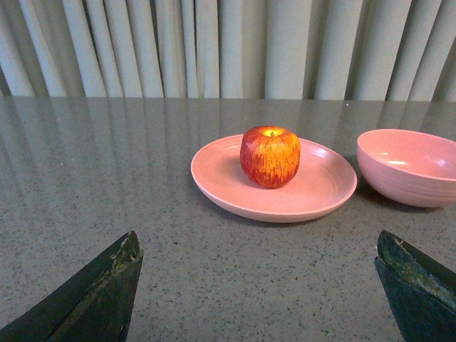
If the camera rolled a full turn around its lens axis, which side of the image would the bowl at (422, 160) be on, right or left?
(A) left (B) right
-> (B) right
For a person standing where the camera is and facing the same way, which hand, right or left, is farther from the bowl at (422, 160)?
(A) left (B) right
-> (A) left
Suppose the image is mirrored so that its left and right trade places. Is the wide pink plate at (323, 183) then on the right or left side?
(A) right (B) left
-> (B) left
